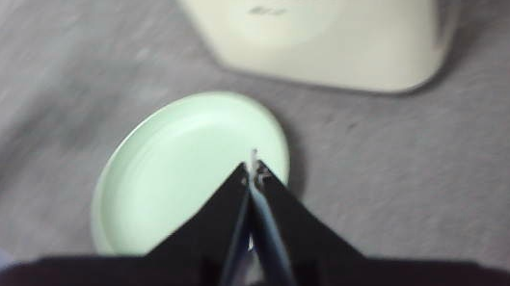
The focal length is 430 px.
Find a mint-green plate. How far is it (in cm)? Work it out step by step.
Position in the image: (173, 162)
Edges: (92, 211), (275, 119)
Size in the image = sqrt((275 - 92)^2 + (211 - 119)^2) = 205 px
True size: about 20.2 cm
Distance from the camera = focal length * true size / size in the image = 430 * 20.2 / 205 = 42.4 cm
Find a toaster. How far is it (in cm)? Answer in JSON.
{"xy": [344, 3], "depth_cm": 33.0}
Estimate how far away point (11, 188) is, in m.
0.520
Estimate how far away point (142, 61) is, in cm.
58.7
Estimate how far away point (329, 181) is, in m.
0.387
